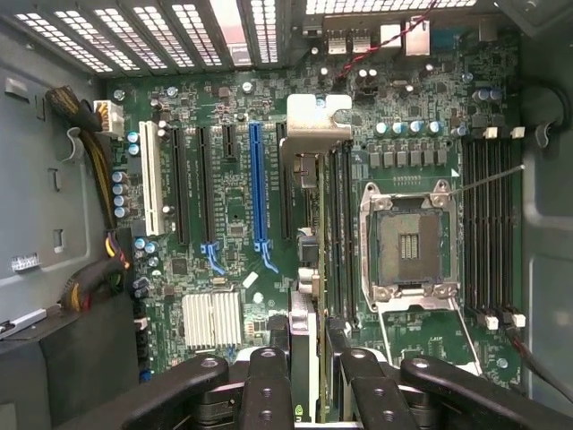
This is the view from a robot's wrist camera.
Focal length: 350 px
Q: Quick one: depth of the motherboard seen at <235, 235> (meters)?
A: 0.280
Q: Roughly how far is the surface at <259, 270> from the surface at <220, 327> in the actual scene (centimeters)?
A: 5.5
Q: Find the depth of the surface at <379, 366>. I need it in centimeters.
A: 10.1
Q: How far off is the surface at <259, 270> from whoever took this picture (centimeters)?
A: 28.2
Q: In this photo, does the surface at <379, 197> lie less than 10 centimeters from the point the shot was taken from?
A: nope
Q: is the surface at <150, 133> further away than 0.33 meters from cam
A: nope
